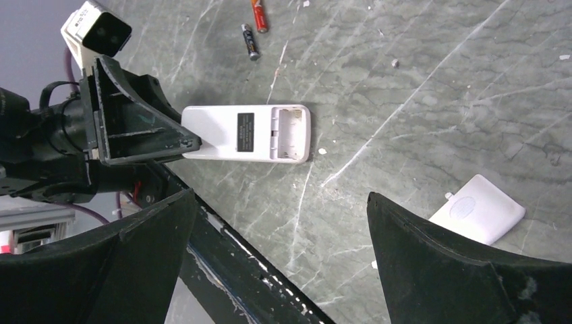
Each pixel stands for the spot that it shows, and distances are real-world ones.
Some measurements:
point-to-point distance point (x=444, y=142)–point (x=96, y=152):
0.293 m.
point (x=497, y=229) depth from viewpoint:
0.183 m.
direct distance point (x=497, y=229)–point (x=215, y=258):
0.304 m.
